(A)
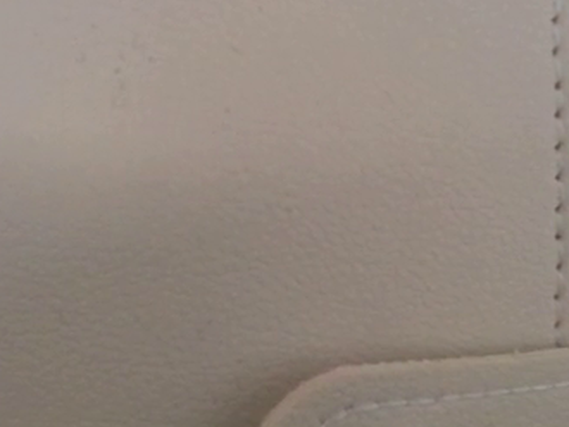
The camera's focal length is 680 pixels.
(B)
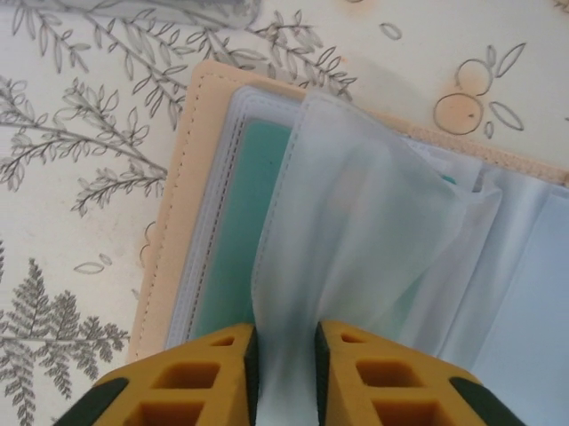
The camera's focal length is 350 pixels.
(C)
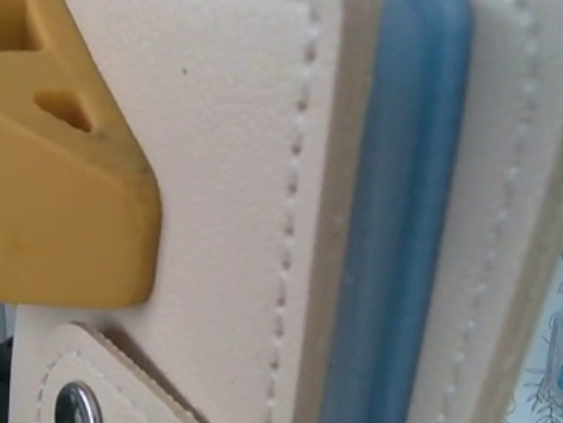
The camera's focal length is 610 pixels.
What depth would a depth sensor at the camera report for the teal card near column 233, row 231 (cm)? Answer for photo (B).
10.0
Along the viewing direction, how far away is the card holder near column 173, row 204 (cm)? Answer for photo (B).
10.3
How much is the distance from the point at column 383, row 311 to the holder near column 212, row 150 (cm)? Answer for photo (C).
2.0
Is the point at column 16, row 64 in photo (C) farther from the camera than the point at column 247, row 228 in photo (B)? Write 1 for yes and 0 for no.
0
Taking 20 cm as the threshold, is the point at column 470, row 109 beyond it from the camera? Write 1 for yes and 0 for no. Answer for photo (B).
0
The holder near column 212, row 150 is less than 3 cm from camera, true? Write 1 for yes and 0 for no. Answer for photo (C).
0
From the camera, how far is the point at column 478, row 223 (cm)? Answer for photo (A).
6.2
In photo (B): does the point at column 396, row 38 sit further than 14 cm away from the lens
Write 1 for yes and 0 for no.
0
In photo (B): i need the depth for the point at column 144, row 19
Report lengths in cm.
9.6
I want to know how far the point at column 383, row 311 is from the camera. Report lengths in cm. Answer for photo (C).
4.8
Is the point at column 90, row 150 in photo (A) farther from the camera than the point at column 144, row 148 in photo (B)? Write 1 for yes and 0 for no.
0
